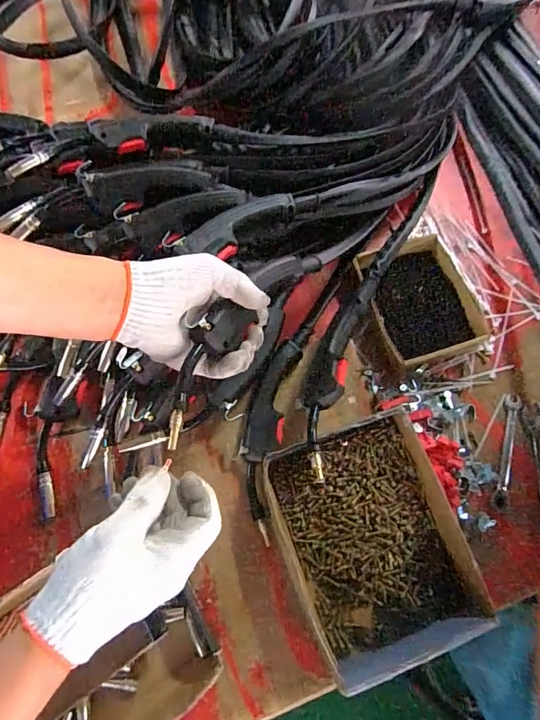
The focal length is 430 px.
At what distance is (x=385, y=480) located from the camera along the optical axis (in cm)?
54.0

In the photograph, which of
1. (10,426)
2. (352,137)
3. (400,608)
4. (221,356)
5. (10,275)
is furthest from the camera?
(352,137)

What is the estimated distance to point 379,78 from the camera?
67.9 cm

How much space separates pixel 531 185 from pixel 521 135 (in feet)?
0.294

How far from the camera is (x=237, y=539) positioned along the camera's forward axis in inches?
21.10

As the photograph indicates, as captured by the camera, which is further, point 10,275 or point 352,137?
point 352,137

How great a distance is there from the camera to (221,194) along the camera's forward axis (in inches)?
21.64

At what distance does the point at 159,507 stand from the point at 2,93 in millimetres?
808

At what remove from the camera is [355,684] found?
438mm

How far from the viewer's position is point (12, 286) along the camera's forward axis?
319mm

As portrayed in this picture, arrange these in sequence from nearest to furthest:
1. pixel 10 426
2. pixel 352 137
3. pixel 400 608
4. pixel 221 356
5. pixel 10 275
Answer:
pixel 10 275 → pixel 221 356 → pixel 400 608 → pixel 10 426 → pixel 352 137

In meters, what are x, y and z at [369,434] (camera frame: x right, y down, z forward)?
(0.125, 0.093, 0.546)

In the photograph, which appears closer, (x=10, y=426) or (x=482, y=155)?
(x=10, y=426)

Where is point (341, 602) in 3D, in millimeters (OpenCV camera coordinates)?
(85, 286, 511)

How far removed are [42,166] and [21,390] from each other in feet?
0.975

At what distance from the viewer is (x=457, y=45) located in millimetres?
707

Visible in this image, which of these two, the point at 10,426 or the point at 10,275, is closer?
the point at 10,275

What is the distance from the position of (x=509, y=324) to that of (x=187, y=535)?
55.5 cm

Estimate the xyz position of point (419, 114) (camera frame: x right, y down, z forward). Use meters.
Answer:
(0.229, -0.378, 0.667)

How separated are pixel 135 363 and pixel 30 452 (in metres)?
0.206

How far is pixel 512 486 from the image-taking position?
569mm

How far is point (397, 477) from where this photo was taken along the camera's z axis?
0.540 meters

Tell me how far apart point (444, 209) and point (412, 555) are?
520 mm
